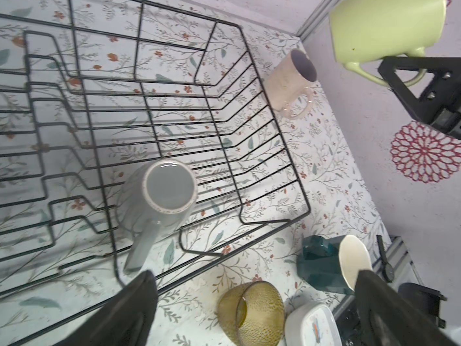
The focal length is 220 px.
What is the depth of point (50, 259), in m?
0.235
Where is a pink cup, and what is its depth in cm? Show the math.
Location: (287, 83)
Opposite edges: (273, 109), (313, 65)
Apparent size = √((313 - 273)² + (109 - 65)²) = 59 px
True size ≈ 13.5 cm
Depth = focal length · true size / apparent size = 220 · 13.5 / 59 = 50.3 cm
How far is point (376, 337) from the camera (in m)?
0.082
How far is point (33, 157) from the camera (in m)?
0.256
